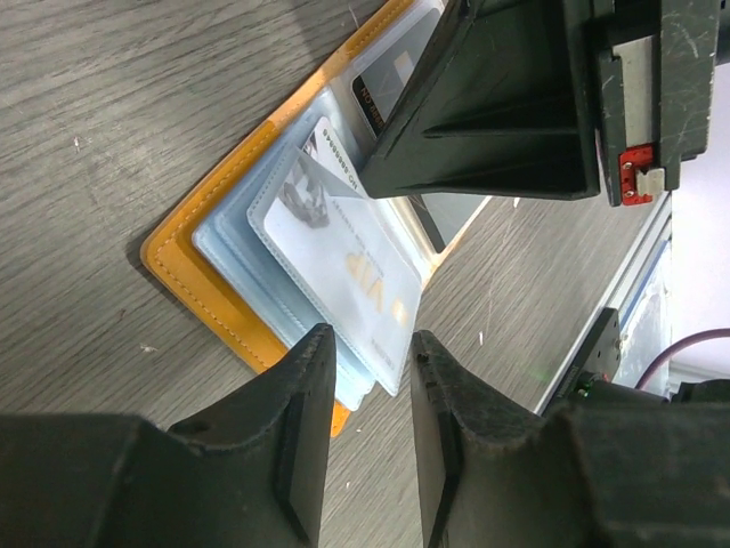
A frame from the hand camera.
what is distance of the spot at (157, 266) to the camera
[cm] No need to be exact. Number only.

13

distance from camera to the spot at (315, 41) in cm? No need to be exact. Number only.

16

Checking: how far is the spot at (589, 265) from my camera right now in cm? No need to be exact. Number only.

39

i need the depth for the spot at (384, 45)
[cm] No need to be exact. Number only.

18

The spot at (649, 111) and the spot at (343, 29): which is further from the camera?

spot at (343, 29)

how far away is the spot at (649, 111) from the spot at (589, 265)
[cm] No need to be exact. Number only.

30

